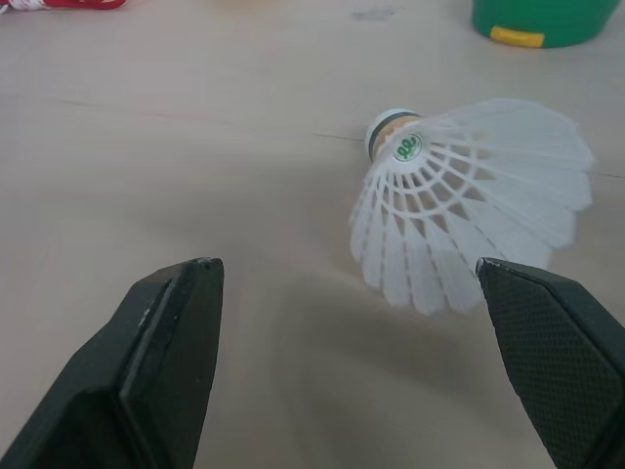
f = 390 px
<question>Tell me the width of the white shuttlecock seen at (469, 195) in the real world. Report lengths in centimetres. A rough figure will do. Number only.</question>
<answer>8</answer>
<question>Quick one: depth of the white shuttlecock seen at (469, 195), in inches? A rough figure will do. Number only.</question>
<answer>5</answer>
